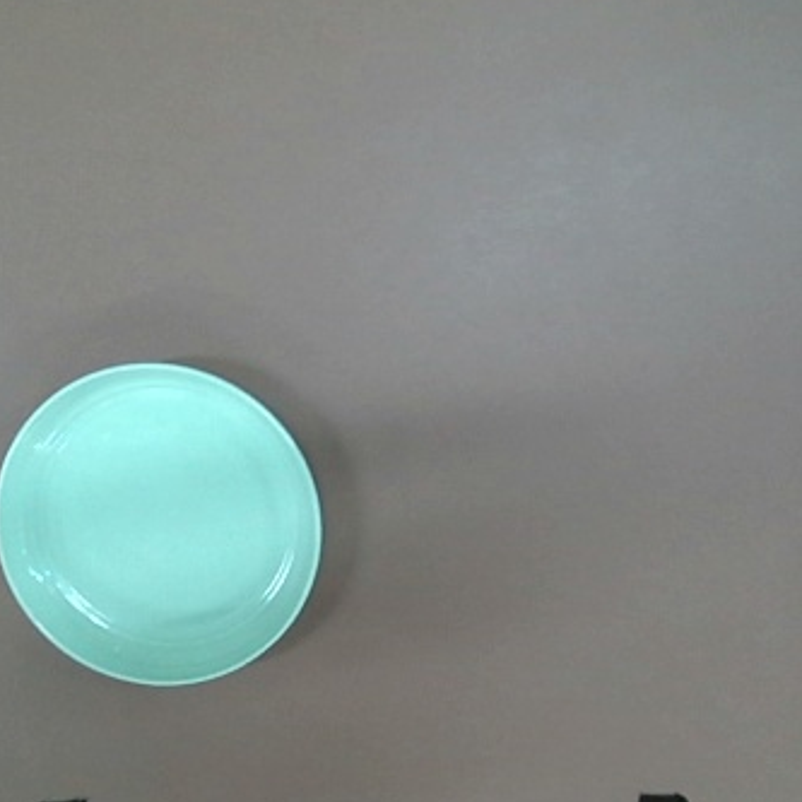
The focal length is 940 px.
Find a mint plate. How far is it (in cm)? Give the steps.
Position in the image: (160, 526)
Edges: (157, 364), (157, 685)
Apparent size = 685 - 364 = 321 px
Actual size ≈ 19.7 cm
Depth = focal length × actual size / apparent size = 940 × 19.7 / 321 = 57.7 cm
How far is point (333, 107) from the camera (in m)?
0.54
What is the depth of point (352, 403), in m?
0.57
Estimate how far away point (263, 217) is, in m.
0.55
